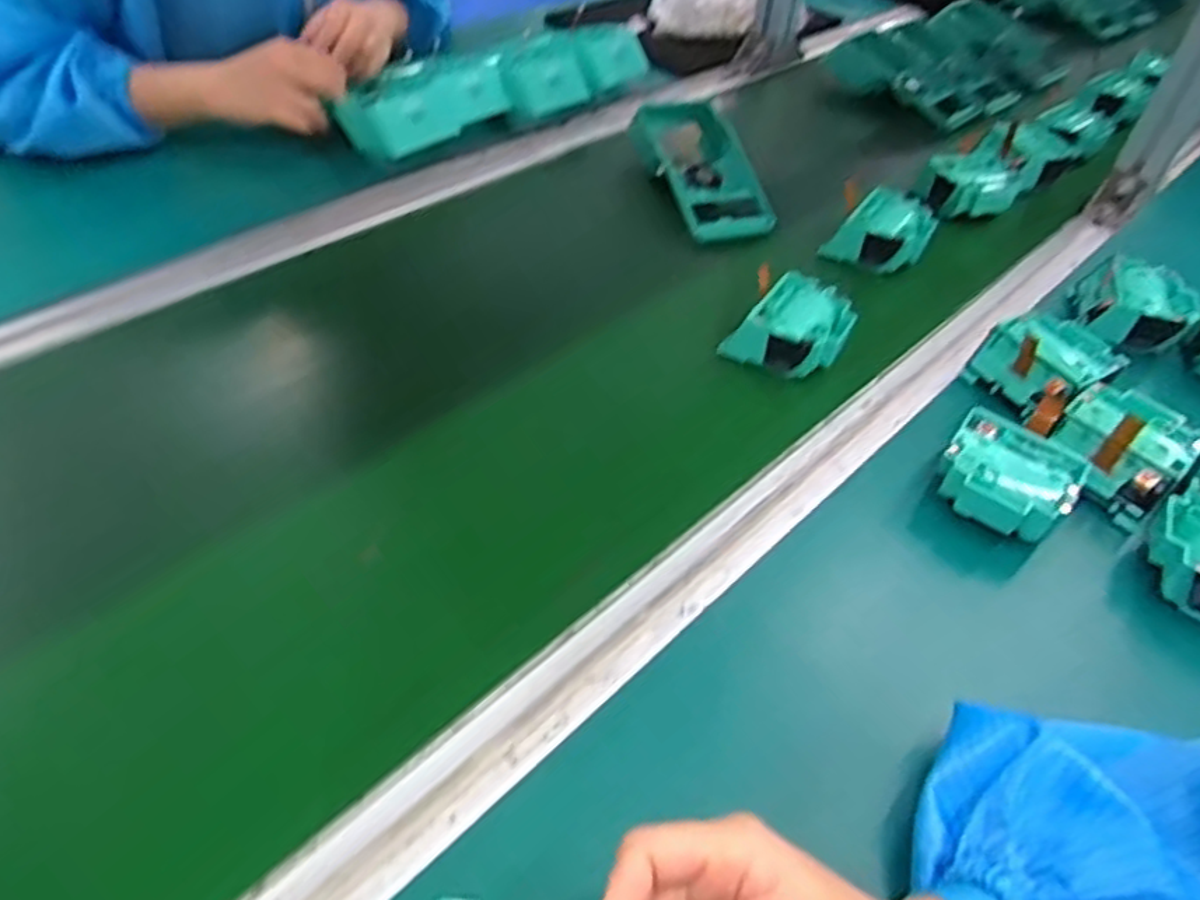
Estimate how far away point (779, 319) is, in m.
0.558
